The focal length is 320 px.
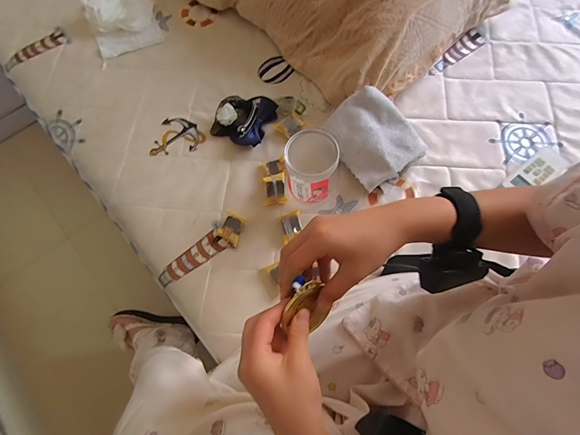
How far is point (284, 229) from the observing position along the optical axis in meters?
0.574

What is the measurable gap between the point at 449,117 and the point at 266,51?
0.410 meters

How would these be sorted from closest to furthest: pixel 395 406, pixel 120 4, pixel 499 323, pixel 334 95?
pixel 499 323 → pixel 395 406 → pixel 334 95 → pixel 120 4

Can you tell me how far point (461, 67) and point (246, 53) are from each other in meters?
0.462

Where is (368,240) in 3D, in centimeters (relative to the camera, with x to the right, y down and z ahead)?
(7.2, 2.1, 29.6)

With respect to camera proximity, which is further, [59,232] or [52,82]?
[59,232]

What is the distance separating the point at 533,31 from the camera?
71.3cm

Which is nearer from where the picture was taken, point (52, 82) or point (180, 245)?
point (180, 245)

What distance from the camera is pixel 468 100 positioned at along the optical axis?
665 mm

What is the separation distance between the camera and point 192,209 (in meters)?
0.599

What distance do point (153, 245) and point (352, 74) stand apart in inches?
18.62

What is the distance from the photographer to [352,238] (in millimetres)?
294

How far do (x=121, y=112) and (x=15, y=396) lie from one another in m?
0.777

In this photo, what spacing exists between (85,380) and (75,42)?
0.915 m

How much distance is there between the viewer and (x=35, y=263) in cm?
99.5

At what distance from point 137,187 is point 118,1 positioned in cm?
46.1

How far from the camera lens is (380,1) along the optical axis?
568mm

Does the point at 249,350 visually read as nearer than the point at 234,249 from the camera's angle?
Yes

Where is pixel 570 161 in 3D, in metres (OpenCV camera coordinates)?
(0.530, -0.106, 0.612)

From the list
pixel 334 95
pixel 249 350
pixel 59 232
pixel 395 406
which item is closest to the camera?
pixel 249 350

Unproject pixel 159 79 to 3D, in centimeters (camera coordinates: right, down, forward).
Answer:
(-27.8, -29.3, 69.1)

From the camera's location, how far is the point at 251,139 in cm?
61.6

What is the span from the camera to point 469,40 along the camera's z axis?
705mm
